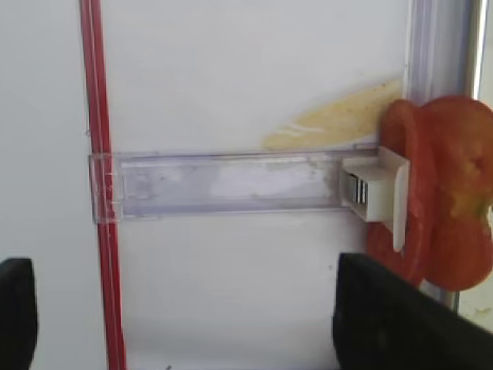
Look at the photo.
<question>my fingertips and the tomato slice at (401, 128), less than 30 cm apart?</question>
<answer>Yes</answer>
